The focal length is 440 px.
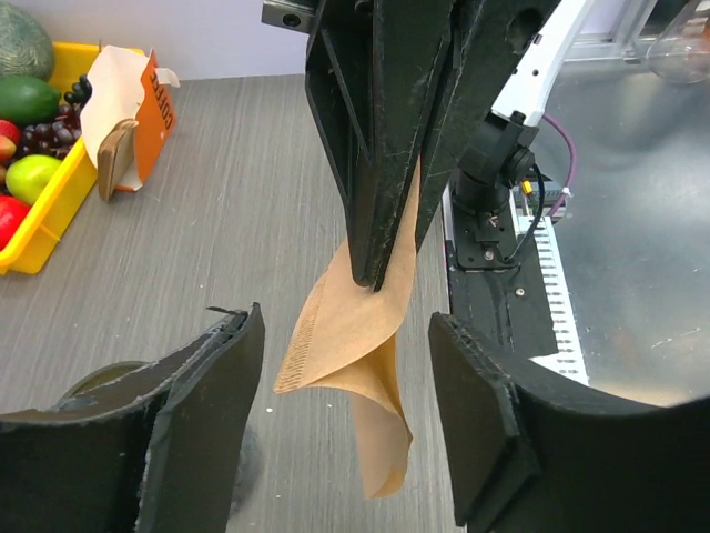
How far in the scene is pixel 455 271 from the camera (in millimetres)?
501

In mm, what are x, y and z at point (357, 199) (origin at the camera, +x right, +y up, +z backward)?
(1, 22, -138)

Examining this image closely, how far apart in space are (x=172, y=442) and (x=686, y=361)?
0.517m

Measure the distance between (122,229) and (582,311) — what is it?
56.9cm

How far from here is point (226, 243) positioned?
0.545 m

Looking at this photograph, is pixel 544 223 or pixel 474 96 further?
pixel 544 223

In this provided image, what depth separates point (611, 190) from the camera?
539 mm

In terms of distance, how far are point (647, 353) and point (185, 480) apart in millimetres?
491

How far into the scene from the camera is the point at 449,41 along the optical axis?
0.102 meters

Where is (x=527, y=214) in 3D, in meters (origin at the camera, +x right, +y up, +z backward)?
(0.209, 0.066, -0.530)

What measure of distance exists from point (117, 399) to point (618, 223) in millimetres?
572

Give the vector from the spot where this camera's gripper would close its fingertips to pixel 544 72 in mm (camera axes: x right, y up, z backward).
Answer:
(169, 191, -231)

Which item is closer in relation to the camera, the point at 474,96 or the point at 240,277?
the point at 474,96

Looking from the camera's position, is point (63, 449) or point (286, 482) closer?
point (63, 449)

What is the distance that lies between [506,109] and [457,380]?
0.356 metres

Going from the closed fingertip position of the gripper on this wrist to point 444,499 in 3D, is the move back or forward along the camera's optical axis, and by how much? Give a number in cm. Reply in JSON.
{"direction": "forward", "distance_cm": 24.4}

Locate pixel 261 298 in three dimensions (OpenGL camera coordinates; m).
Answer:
(-0.110, -0.034, -0.505)

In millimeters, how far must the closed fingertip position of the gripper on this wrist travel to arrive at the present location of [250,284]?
385

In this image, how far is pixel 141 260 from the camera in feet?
1.780

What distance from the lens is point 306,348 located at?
0.125 metres

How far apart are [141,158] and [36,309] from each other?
228 mm

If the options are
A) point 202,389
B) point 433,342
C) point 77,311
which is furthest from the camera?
point 77,311

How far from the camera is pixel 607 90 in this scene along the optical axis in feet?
2.039

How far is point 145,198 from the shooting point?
59.0 centimetres

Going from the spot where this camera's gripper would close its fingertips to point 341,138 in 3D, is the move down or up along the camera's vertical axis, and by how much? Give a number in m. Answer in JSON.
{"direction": "up", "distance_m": 0.062}

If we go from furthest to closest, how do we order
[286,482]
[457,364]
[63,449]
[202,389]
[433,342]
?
[286,482]
[433,342]
[457,364]
[202,389]
[63,449]

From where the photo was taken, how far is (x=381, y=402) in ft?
0.385
